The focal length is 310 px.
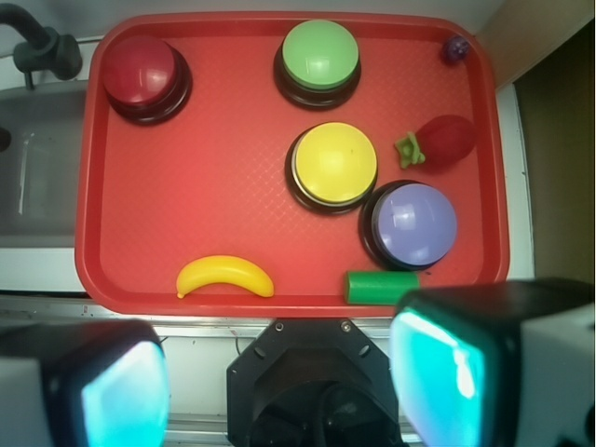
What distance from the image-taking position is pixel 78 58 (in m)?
0.298

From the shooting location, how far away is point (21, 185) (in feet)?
0.960

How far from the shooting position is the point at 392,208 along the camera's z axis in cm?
26.3

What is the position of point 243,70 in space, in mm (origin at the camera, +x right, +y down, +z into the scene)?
(-40, -160, 307)

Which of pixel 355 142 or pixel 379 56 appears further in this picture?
pixel 379 56

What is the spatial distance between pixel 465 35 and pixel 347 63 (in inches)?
5.64

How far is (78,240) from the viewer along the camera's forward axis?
0.272m

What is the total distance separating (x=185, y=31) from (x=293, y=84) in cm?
13.3

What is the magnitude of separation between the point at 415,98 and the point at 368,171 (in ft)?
0.372

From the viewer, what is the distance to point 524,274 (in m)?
0.300

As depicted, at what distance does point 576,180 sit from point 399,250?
0.587 feet

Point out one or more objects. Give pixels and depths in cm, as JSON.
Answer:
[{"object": "yellow button", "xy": [333, 164], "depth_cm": 25.8}, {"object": "green button", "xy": [320, 56], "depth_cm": 27.2}, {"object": "dark green cylinder", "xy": [379, 288], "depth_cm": 26.0}, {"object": "small purple ball", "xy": [455, 48], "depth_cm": 29.1}, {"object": "red button", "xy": [140, 73], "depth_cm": 26.9}, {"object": "purple-blue button", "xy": [413, 221], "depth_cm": 26.0}]

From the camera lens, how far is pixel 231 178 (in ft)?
0.970

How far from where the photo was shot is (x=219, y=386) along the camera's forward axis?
0.280m

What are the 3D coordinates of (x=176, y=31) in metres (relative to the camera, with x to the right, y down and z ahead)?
(-0.110, -0.203, 0.304)

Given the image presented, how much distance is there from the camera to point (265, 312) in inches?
10.57
